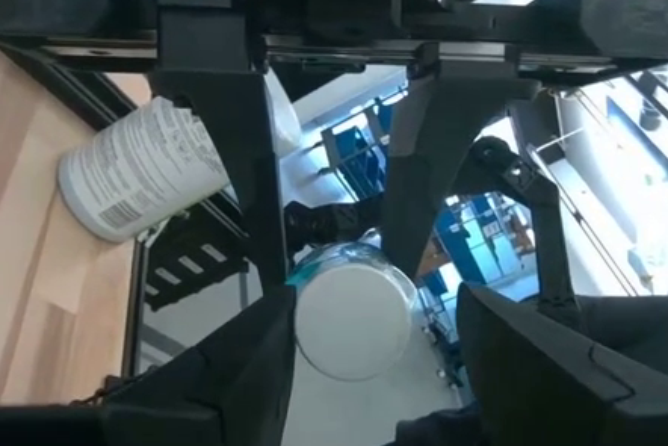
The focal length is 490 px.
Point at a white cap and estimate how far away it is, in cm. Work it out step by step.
Location: (354, 321)
Edge pixels: (346, 380), (359, 263)
Size in the image = sqrt((359 - 346)^2 + (380 - 263)^2) = 118 px
Actual size: about 2.3 cm
Depth = focal length * actual size / size in the image = 490 * 2.3 / 118 = 9.6 cm
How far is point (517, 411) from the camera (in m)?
0.080
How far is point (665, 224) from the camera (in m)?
3.938
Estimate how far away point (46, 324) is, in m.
0.375
